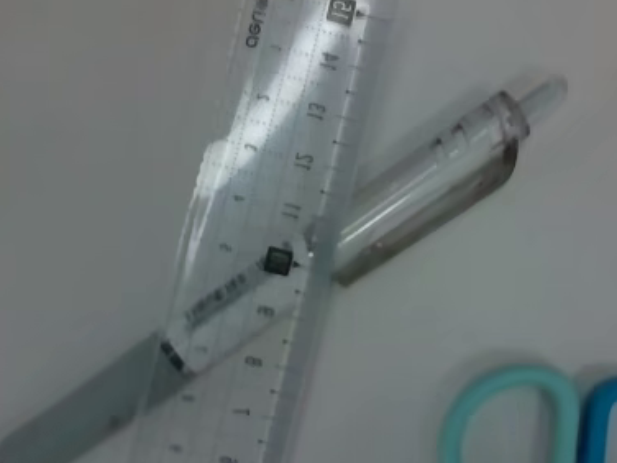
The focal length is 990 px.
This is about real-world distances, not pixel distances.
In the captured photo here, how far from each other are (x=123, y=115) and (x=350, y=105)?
4.8cm

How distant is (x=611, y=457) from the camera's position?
19.3 centimetres

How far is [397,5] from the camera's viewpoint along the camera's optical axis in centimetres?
21.5

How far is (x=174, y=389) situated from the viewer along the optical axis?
0.20m

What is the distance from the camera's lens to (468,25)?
21.2 centimetres

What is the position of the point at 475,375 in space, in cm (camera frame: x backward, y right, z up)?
(-19.8, 3.4, -2.9)

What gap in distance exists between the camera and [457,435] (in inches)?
7.67

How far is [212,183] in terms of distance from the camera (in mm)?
204

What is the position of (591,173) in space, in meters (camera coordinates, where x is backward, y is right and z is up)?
(-0.204, 0.058, 0.012)

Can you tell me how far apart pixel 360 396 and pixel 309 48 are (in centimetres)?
7.1

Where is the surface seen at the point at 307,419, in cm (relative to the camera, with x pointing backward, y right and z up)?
(-20.0, 0.0, -3.8)

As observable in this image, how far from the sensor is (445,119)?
0.685 feet

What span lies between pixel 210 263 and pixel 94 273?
0.088 ft

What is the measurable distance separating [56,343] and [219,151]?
52 millimetres

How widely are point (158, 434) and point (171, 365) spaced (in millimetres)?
14

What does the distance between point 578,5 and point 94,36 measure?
0.10 metres

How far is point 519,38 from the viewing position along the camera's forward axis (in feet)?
0.69

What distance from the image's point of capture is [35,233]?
21.2 centimetres
